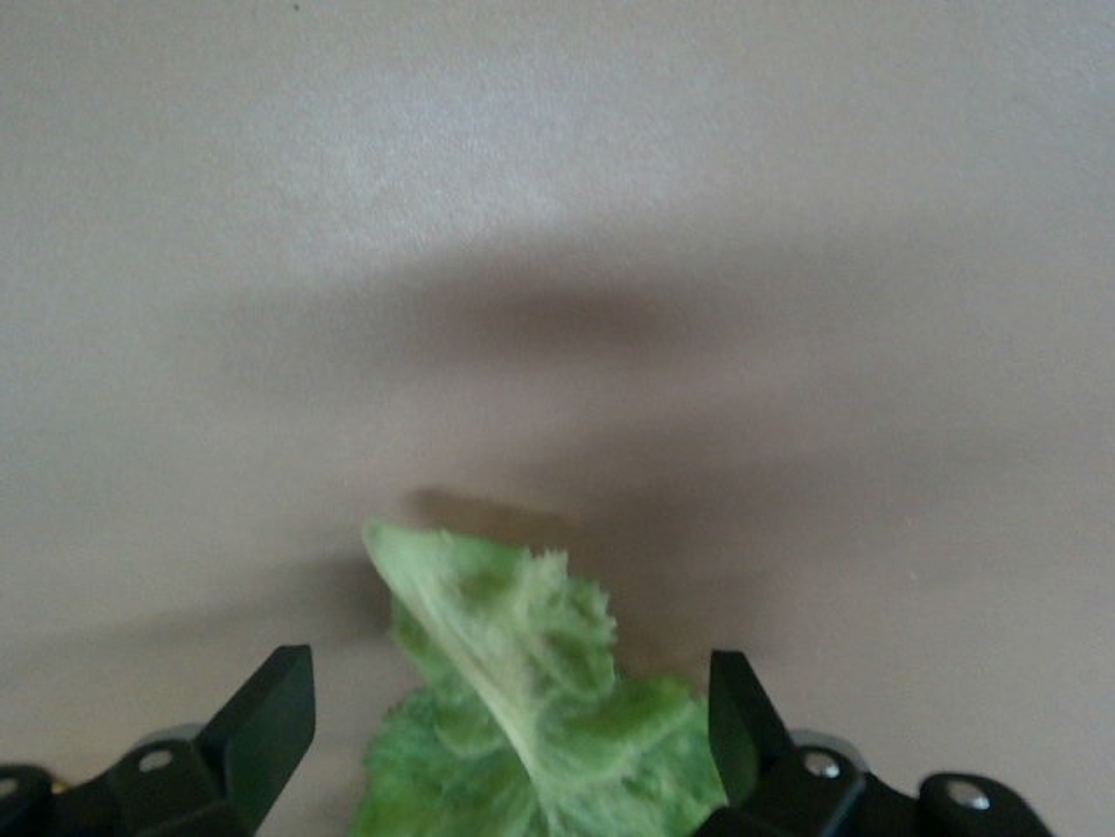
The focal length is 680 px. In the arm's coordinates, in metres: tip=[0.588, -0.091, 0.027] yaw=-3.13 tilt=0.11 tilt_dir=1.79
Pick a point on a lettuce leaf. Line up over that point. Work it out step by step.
Lettuce leaf: pixel (525, 740)
Spot straight below the gripper: (518, 648)
Error right in the image ≈ 0.001 m
Error up in the image ≈ -0.029 m
Image right, in the arm's axes = (cos(yaw), sin(yaw)) = (cos(-3.13), sin(-3.13)) = (-1.000, -0.012)
Image up, in the arm's axes = (-sin(yaw), cos(yaw)) = (0.012, -1.000)
Move = error right · image right + error up · image up = 0.001 · (-1.000, -0.012) + (-0.029) · (0.012, -1.000) = (-0.001, 0.029) m
New position = tip + move = (0.588, -0.091) + (-0.001, 0.029) = (0.587, -0.062) m
Length of the move = √((-0.001)² + 0.029²) = 0.029 m
Lined up before the move (within 0.02 m)? 0.029 ≥ 0.02, so no
